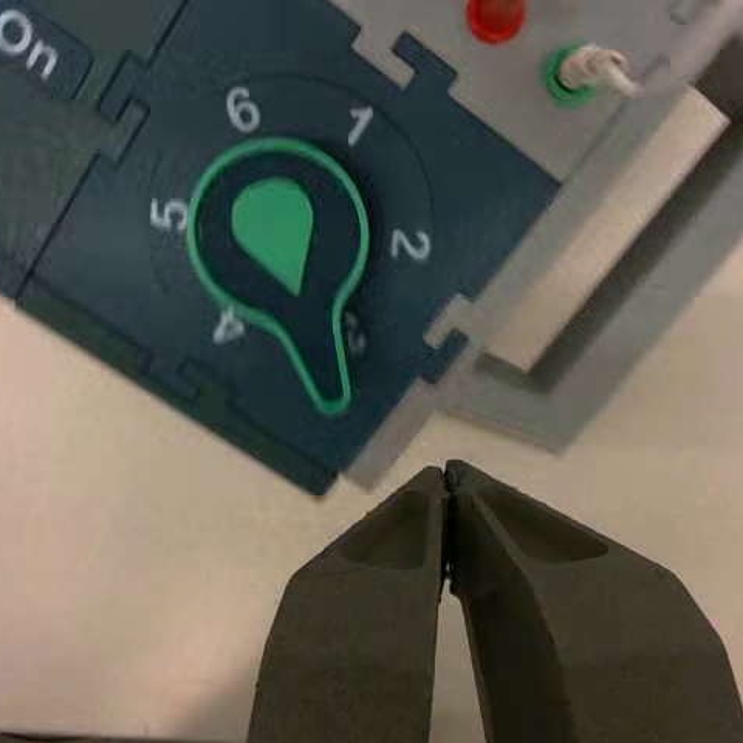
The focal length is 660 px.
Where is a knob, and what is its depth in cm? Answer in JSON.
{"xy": [273, 232], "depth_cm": 14.7}
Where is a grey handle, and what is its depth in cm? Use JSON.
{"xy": [669, 232], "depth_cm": 17.4}
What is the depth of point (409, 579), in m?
0.084
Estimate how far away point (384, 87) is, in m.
0.159
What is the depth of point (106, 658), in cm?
30.5
